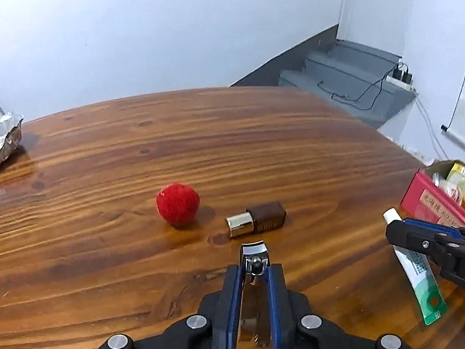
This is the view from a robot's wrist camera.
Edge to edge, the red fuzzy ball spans 4.1 centimeters.
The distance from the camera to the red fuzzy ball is 22.6 centimeters.
